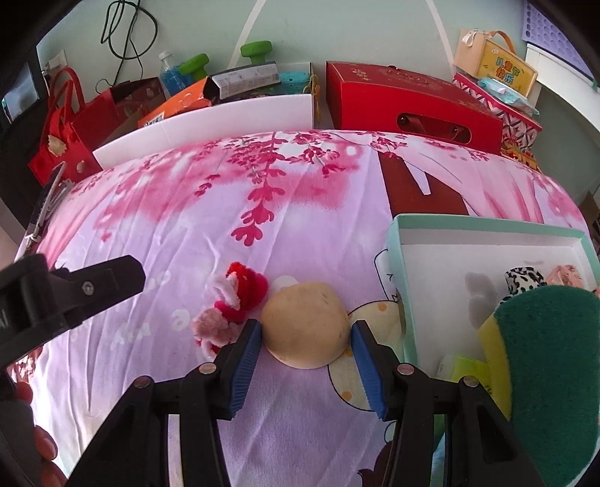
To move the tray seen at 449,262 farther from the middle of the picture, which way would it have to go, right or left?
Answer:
Right.
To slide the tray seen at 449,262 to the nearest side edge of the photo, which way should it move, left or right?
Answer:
Right.
